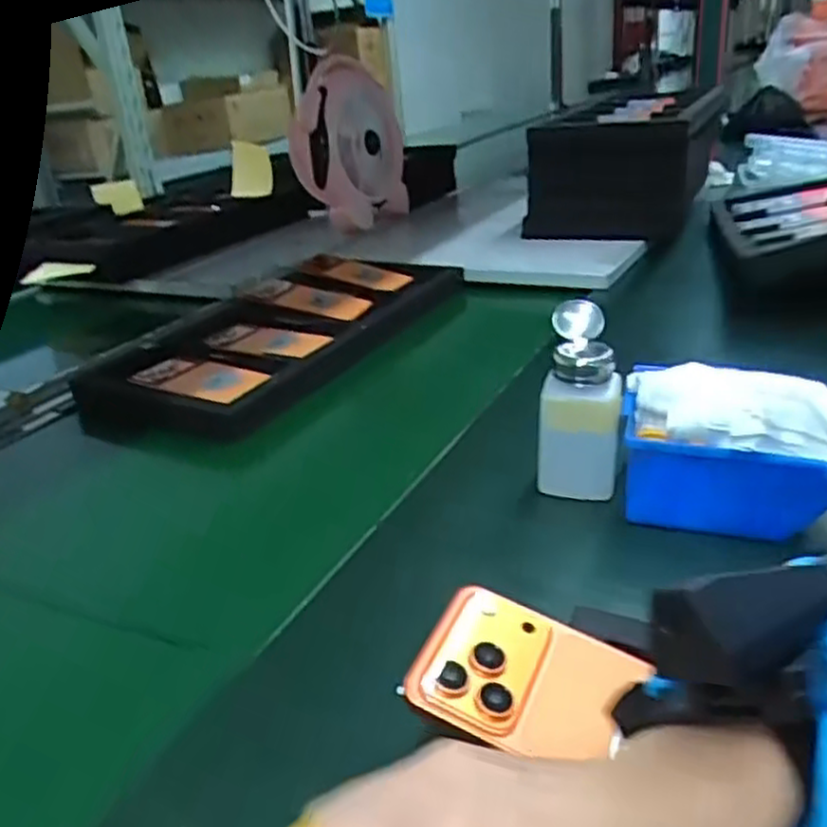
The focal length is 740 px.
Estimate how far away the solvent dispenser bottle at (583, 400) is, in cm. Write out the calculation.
Edge pixels: (586, 299), (578, 501)
Actual size across the line of sight ≈ 14.1 cm
Size in the image = √((586 - 578)² + (501 - 299)²) = 202 px
Distance from the camera = focal length · actual size / size in the image = 740 · 14.1 / 202 = 51.7 cm
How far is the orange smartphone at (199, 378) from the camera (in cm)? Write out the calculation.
Edge pixels: (128, 379), (270, 376)
Actual size across the line of sight ≈ 14.3 cm
Size in the image = √((270 - 128)² + (379 - 376)²) = 142 px
Distance from the camera = focal length · actual size / size in the image = 740 · 14.3 / 142 = 74.5 cm
